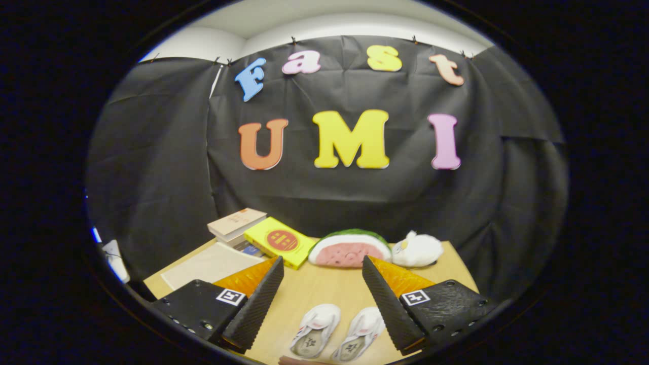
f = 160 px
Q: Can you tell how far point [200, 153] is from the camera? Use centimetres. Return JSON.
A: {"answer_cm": 82.4}
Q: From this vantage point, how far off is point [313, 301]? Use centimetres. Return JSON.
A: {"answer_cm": 34.0}
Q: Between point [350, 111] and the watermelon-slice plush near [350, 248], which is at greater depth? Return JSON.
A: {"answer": "point [350, 111]"}
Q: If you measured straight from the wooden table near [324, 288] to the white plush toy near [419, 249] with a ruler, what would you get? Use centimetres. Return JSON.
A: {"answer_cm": 32.3}
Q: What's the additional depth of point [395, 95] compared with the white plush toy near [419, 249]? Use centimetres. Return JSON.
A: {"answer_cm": 20.1}
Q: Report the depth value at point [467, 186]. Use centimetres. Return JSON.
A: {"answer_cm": 60.9}
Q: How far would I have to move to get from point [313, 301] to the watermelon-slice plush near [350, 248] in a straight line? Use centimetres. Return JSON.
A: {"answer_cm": 22.1}
